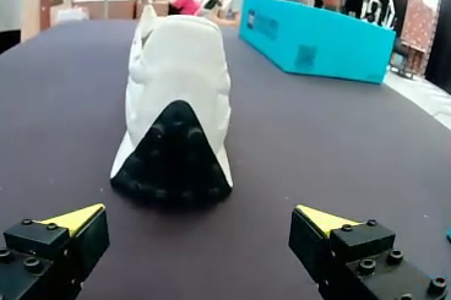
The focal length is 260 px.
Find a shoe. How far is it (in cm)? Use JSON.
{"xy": [172, 158], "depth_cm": 15.0}
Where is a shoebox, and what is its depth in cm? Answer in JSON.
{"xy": [308, 41], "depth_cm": 46.0}
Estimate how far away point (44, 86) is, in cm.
32.9
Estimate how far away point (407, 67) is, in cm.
420.4
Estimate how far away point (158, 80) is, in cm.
14.2
